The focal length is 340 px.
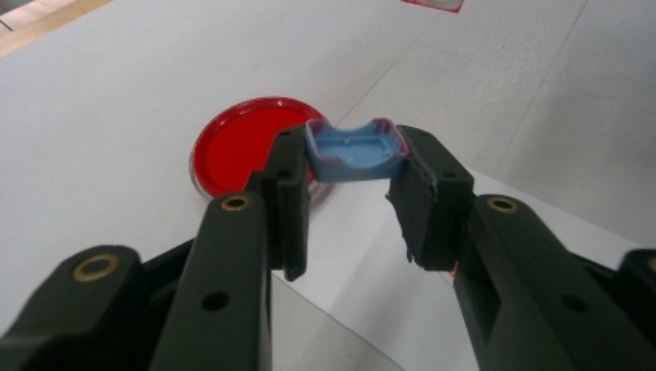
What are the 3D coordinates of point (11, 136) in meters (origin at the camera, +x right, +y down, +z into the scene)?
(-0.214, -0.033, 0.226)

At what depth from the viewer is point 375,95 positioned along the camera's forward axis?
0.723 feet

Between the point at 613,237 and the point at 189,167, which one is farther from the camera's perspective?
the point at 189,167

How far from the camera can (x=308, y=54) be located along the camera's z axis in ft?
0.83

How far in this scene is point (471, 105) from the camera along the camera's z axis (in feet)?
0.68

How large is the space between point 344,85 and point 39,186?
0.646 feet

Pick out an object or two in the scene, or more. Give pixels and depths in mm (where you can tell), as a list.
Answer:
- small blue plastic cap [355, 152]
- red dish [248, 144]: 186 mm

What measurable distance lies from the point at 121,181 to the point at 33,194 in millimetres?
52

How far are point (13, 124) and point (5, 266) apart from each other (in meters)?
0.12

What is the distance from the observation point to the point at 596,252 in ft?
0.48

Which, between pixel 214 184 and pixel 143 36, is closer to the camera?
pixel 214 184

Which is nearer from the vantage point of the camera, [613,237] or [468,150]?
[613,237]

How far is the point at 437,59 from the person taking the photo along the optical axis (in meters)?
0.24

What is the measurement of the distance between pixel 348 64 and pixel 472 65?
0.09m

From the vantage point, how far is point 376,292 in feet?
0.47

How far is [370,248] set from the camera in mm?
158

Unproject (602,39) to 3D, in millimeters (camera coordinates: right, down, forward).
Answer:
(193, -103, 235)

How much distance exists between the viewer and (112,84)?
25.2 centimetres
